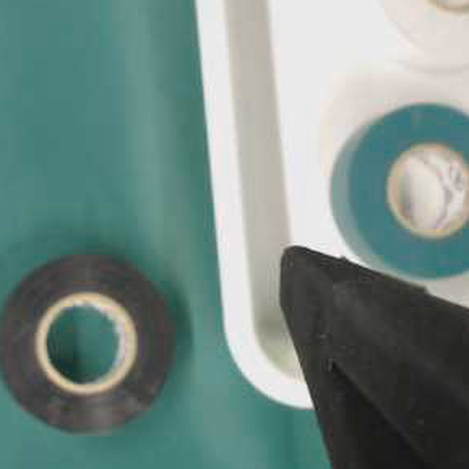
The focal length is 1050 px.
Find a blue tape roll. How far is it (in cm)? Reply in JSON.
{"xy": [382, 240], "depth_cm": 40.9}
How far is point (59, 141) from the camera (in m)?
0.407
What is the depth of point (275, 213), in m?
0.418
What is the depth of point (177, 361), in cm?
40.6
